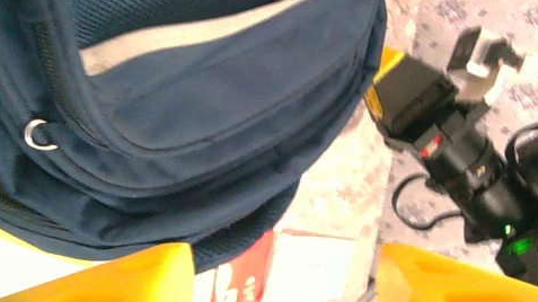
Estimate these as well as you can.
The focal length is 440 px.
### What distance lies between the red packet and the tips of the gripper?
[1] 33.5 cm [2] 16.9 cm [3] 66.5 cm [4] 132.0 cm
[1] 33.5 cm

